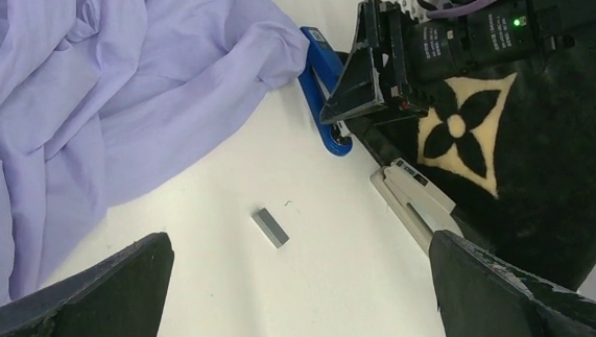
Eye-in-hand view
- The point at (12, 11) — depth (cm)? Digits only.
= 25
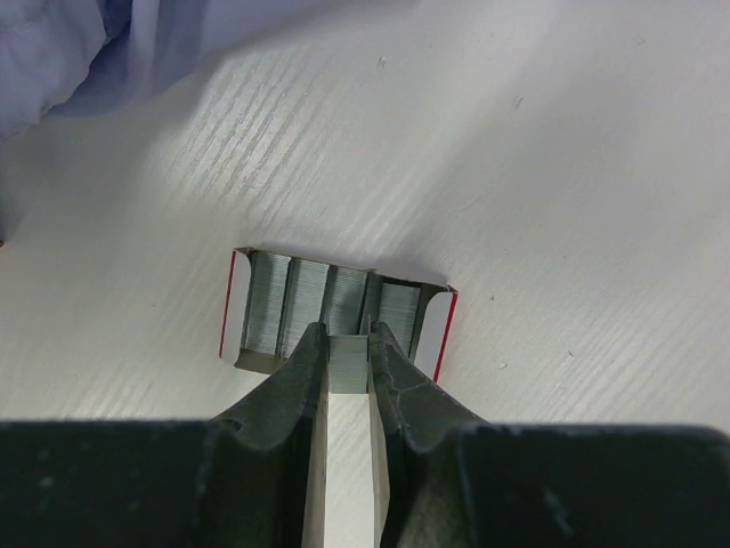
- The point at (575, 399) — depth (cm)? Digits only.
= 18
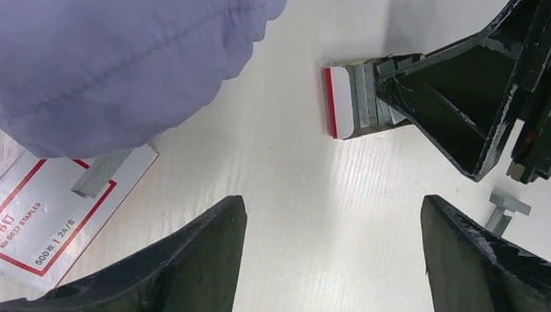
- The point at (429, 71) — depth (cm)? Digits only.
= 20
